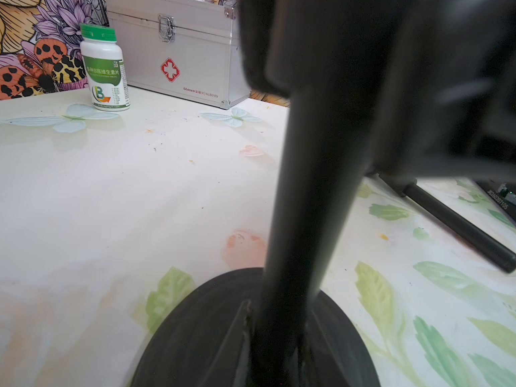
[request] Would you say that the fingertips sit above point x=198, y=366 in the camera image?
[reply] yes
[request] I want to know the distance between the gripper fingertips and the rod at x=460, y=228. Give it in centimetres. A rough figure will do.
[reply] 23
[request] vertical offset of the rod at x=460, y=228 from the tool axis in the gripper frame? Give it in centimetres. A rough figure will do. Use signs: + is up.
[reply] -5
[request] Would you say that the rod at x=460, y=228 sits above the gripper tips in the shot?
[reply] yes
